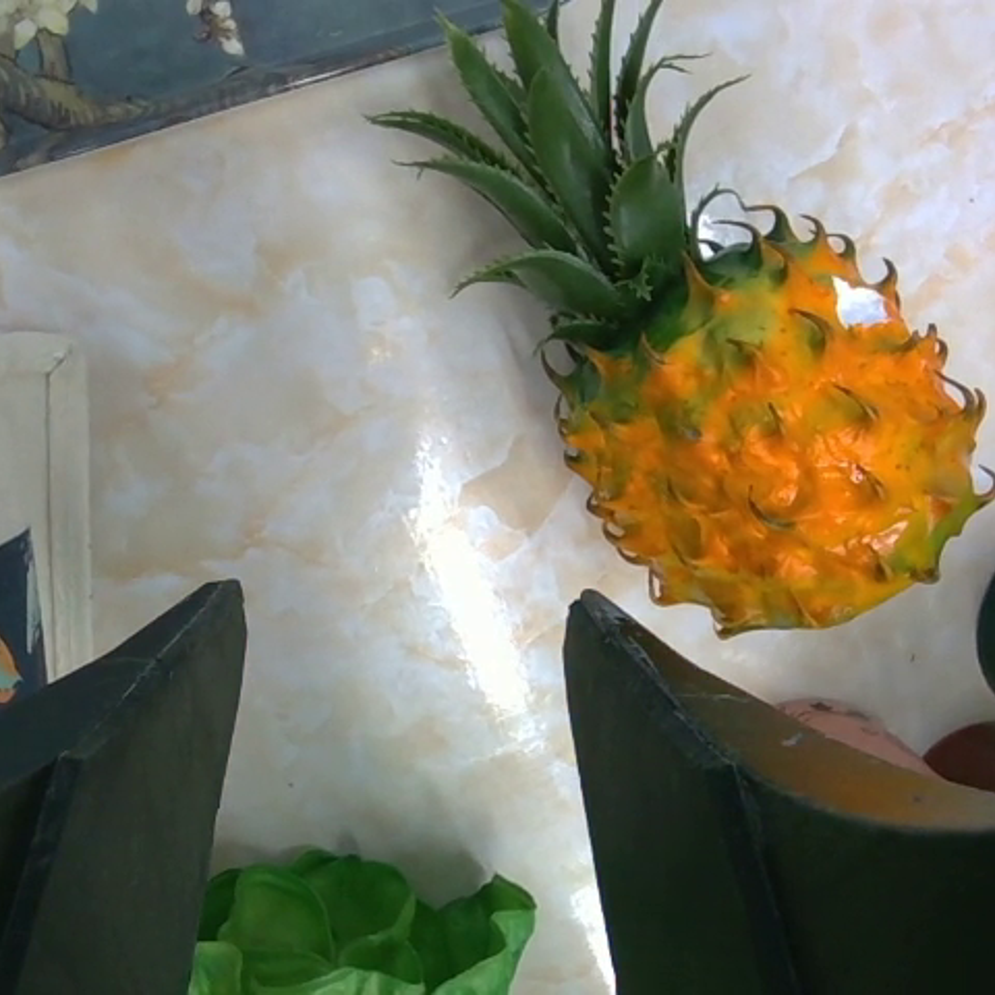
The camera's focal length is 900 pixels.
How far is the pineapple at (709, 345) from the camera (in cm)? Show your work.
True span ≈ 16.3 cm
Opposite edges: (510, 59), (886, 598)
Span in the image = √((886 - 510)² + (598 - 59)²) = 657 px
Depth = focal length · true span / span in the image = 900 · 16.3 / 657 = 22.3 cm
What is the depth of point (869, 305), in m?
0.23
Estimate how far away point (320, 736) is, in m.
0.32
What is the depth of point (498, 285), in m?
0.29
